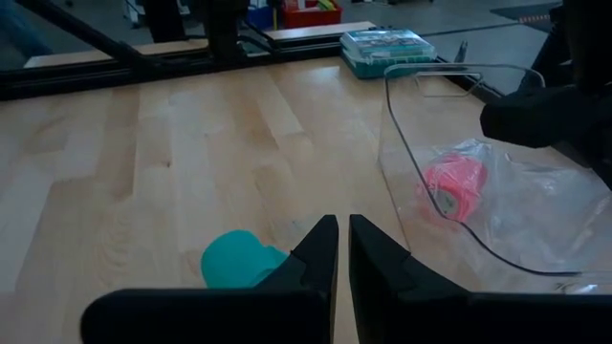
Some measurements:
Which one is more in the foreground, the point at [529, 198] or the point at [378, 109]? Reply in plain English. The point at [529, 198] sits closer.
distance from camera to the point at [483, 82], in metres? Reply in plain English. Its depth is about 0.514 meters.
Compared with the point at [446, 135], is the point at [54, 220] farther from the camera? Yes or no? No
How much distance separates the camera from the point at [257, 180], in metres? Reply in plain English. Around 0.353 meters.
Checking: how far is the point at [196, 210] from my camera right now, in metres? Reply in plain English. Roughly 0.317 meters from the viewpoint.
